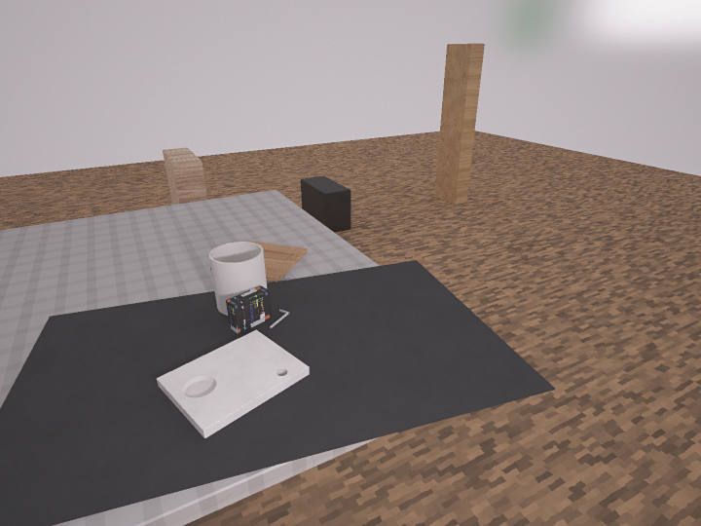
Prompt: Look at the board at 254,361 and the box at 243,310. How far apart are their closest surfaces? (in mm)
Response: 26

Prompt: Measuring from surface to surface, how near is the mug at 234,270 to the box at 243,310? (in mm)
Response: 8

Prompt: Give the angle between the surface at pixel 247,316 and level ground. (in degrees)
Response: 90

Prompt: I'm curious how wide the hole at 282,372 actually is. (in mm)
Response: 15

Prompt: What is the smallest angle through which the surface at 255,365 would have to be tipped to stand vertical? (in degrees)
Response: 90

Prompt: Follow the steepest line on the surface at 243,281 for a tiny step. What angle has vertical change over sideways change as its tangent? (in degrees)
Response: 90

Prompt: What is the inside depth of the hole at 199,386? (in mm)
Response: 8

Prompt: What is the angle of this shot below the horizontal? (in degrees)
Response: 26

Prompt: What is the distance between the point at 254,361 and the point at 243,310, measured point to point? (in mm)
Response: 103

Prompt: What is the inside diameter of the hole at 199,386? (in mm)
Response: 42

